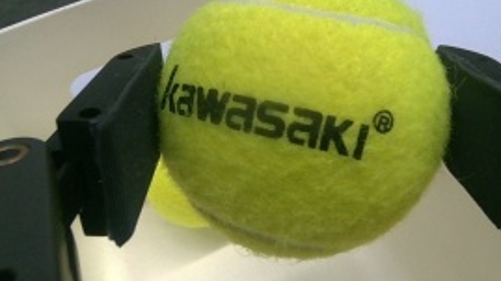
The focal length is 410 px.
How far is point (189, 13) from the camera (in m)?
0.198
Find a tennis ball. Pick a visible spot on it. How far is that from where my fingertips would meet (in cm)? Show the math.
Where the fingertips would meet: pixel (289, 90), depth ≈ 10.8 cm
Tennis ball: pixel (302, 95), depth ≈ 8.4 cm
Forward = object depth - fingertip depth = 8.4 - 10.8 = -2.4 cm
Right of the fingertips ≈ 0.2 cm
Down from the fingertips ≈ 0.2 cm
Straight-line distance = √(forward² + right² + down²) = √((-2.4)² + 0.2² + 0.2²) = 2.4 cm
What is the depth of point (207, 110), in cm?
9.0
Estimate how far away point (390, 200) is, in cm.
8.9
